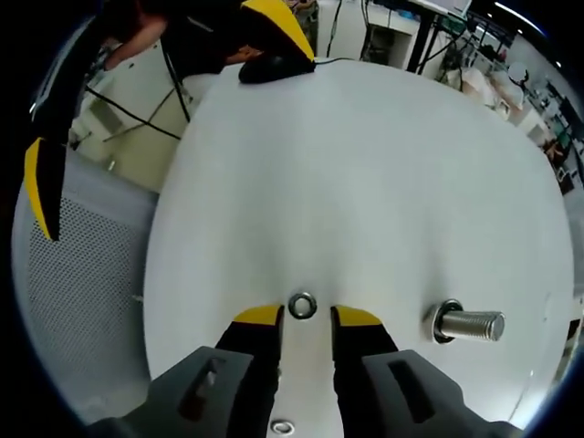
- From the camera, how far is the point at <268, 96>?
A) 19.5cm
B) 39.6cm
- A) 19.5cm
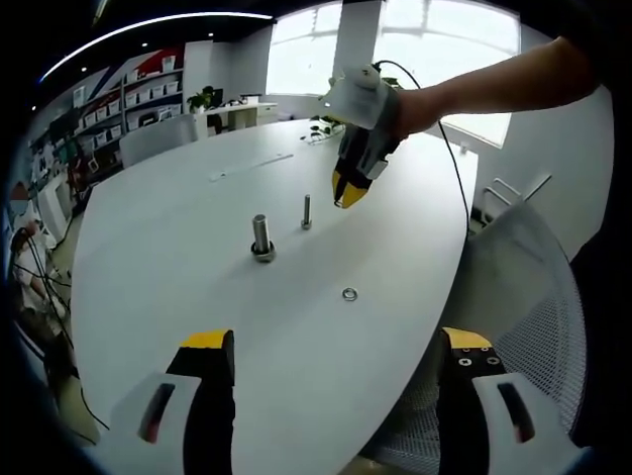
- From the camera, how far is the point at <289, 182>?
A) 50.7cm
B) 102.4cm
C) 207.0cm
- A) 50.7cm
